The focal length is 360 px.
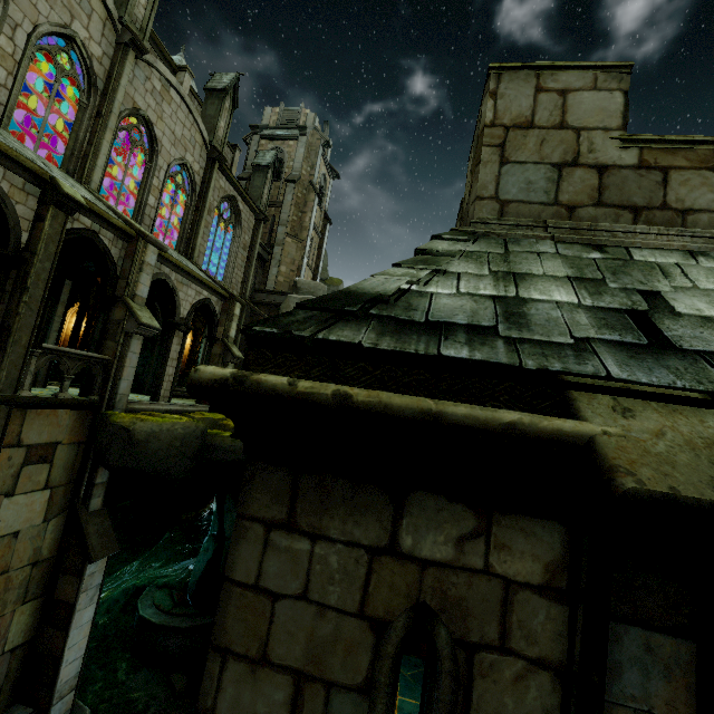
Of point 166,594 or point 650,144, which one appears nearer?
point 650,144

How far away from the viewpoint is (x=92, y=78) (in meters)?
12.6

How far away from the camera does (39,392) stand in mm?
10227

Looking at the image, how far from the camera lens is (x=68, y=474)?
10.2m

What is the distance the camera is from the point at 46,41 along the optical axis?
1386 centimetres

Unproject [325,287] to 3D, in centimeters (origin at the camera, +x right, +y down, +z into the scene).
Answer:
(-245, -538, 2753)

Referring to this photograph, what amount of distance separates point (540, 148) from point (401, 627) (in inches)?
160

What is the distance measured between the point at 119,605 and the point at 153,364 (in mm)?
11591

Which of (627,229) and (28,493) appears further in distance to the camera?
(28,493)

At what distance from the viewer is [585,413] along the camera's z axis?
5.26ft

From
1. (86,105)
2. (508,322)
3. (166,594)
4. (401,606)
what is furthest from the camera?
(166,594)

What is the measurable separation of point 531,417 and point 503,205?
2.63 m

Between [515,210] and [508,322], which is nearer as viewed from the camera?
[508,322]

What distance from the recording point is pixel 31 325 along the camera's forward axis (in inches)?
344

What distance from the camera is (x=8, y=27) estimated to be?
33.0 ft

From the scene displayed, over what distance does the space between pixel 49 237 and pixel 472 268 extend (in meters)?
10.8

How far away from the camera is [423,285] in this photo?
8.17 feet

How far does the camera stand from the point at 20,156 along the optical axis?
816cm

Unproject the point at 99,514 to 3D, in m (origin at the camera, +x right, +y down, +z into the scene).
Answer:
(-7.73, 4.75, 10.73)

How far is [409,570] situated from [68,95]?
62.7 feet

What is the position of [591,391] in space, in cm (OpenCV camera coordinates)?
(114, 17, 174)

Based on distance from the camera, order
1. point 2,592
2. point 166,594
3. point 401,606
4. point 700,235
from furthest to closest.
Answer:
1. point 166,594
2. point 2,592
3. point 700,235
4. point 401,606

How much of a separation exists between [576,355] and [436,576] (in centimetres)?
131
